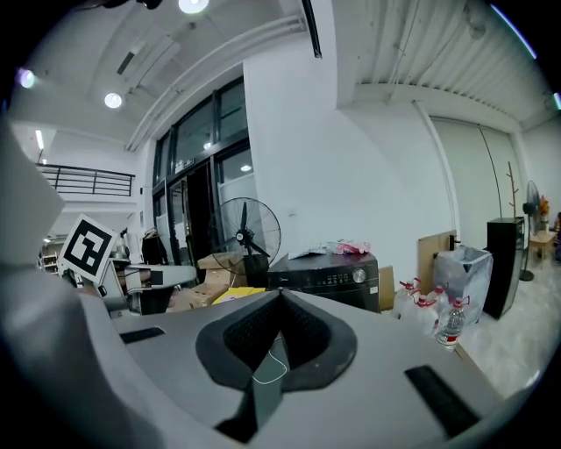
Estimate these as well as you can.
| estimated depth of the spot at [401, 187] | 41 in |
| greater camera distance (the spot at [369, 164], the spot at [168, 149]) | the spot at [168, 149] |
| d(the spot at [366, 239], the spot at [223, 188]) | 85 in |
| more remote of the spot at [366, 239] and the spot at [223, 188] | the spot at [223, 188] |
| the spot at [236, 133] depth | 73 in |
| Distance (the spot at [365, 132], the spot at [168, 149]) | 166 in |
